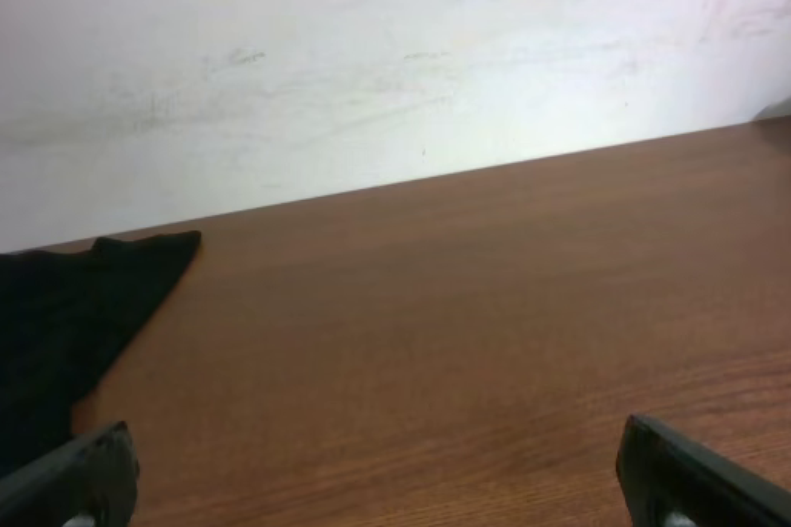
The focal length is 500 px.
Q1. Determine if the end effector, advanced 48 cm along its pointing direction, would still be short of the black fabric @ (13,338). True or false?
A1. false

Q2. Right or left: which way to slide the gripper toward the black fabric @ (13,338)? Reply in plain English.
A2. With the gripper as reference, the black fabric @ (13,338) sits to the left.

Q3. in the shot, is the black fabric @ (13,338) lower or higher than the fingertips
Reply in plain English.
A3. The black fabric @ (13,338) is higher in the shot.

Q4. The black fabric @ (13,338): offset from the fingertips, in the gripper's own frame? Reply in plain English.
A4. The TCP reaches the black fabric @ (13,338) after a tool-frame translation of 30.7 cm to the left, 16.2 cm down and 27.3 cm forward.

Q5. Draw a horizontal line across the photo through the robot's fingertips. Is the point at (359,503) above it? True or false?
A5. False.

